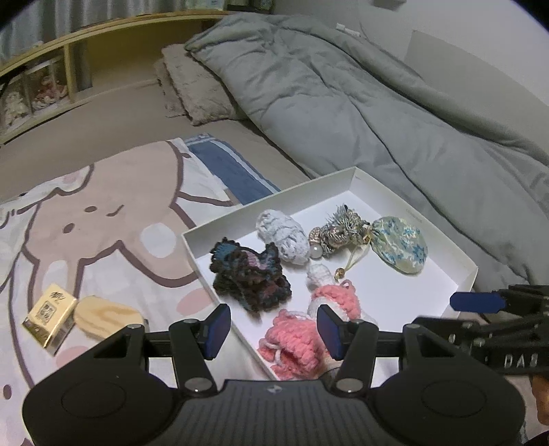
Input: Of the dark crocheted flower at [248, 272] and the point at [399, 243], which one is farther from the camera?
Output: the point at [399, 243]
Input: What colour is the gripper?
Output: Black
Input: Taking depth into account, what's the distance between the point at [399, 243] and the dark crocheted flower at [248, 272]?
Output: 22.0 cm
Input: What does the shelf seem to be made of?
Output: It seems to be made of wood.
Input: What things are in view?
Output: A white box of soft, toy-like items, two small tan objects, a patterned cloth, grey bedding, a pillow, a wooden shelf and a black gripper.
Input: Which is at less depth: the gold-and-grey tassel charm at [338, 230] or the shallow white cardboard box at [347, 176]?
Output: the gold-and-grey tassel charm
